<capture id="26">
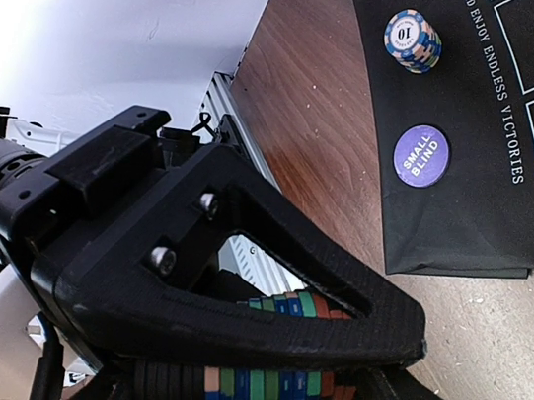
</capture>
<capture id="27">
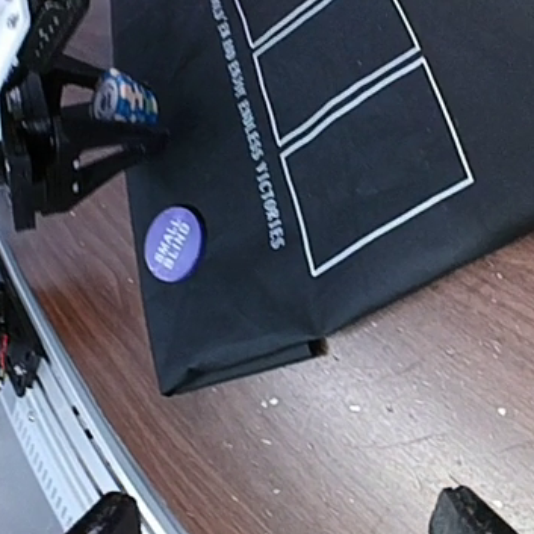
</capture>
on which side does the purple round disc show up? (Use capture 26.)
right
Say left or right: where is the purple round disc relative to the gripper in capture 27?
left
